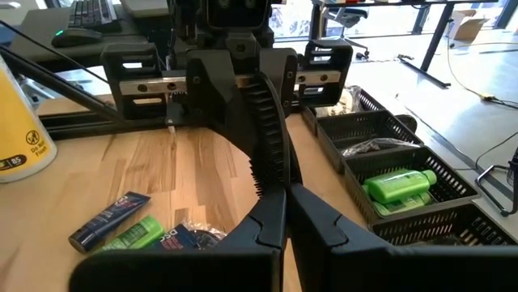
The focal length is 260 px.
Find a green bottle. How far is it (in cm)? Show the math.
Position in the image: (391, 186)
Endpoints: (396, 170), (404, 198)
Apparent size = √((404 - 396)² + (198 - 170)²) = 29 px
Physical size ≈ 4.3 cm
Distance from the camera = focal length · physical size / apparent size = 260 · 4.3 / 29 = 38.6 cm
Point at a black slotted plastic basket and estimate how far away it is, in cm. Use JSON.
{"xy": [346, 130], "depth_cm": 50.9}
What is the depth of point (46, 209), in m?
0.379
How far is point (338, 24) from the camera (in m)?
3.251
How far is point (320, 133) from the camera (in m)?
0.475
